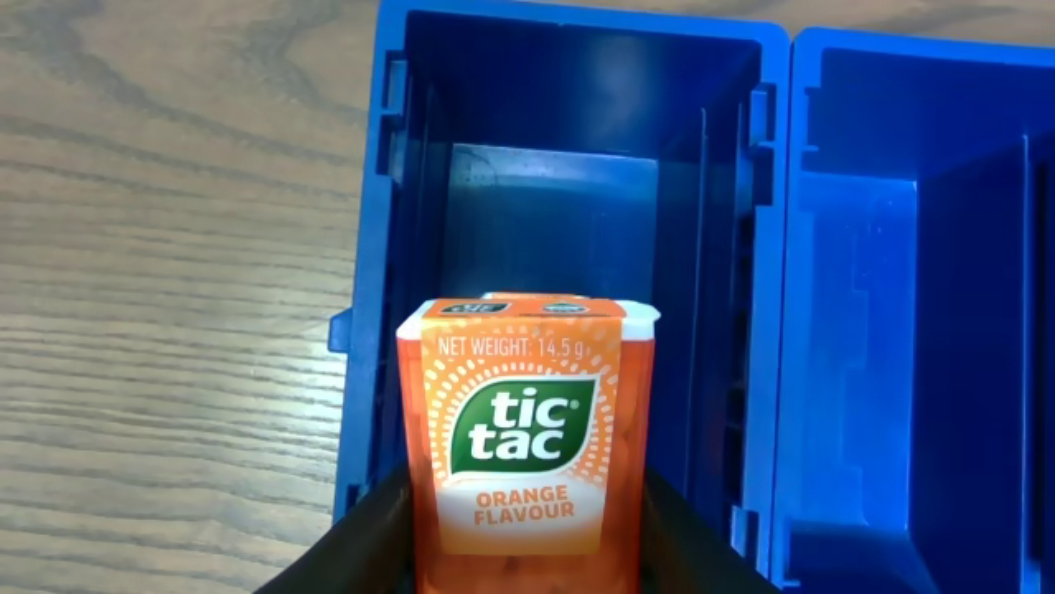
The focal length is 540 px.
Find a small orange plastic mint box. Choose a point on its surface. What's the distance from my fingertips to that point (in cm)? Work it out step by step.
Where the fingertips would meet: at (517, 496), depth ≈ 9.6 cm
Small orange plastic mint box: at (525, 365), depth ≈ 7.4 cm
Ahead = object depth - fingertip depth = 7.4 - 9.6 = -2.2 cm
Right of the fingertips ≈ 0.1 cm
Down from the fingertips ≈ -2.6 cm
Straight-line distance = √(ahead² + right² + down²) = √((-2.2)² + 0.1² + (-2.6)²) = 3.4 cm
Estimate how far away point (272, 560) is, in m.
0.197
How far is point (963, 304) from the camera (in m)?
0.182
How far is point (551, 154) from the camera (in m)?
0.207
